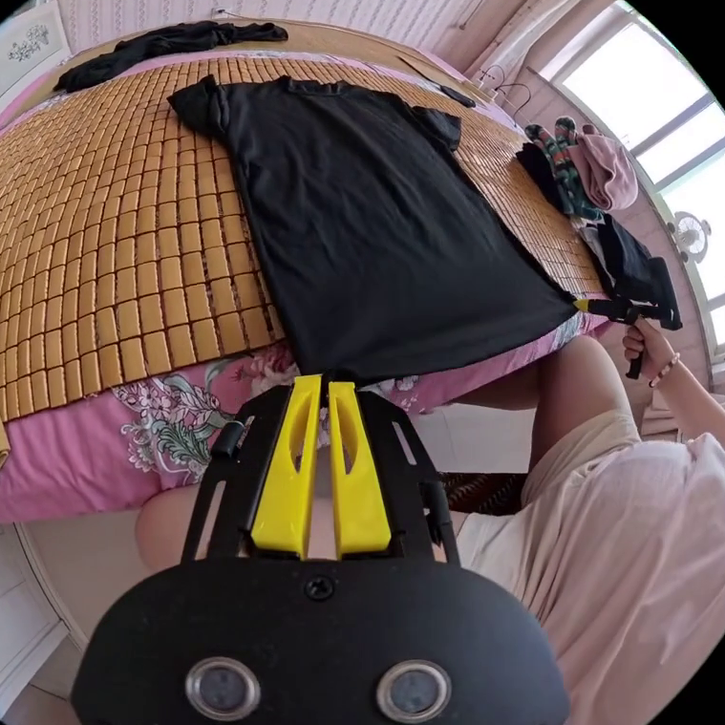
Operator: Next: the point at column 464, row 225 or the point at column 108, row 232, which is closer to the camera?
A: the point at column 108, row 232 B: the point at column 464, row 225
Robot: A: the point at column 108, row 232
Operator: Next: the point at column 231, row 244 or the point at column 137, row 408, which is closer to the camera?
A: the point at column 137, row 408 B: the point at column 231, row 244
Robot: A: the point at column 137, row 408
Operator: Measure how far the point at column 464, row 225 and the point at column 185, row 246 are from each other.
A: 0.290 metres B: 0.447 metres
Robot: B: 0.447 metres
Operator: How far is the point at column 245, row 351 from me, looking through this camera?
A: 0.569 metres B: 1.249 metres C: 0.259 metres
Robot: C: 0.259 metres
